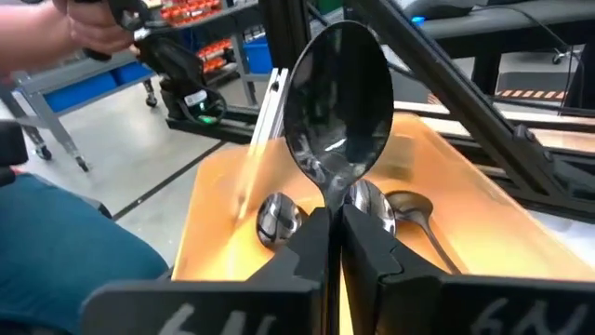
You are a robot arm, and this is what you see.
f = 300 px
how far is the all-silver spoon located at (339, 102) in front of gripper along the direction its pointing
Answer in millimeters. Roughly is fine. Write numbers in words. nineteen millimetres
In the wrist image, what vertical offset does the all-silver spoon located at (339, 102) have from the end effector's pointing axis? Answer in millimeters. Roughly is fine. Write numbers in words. up thirty-nine millimetres
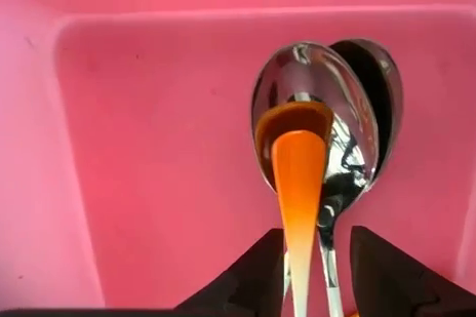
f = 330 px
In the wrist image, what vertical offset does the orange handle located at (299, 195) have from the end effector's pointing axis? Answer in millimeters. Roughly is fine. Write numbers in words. up twenty millimetres
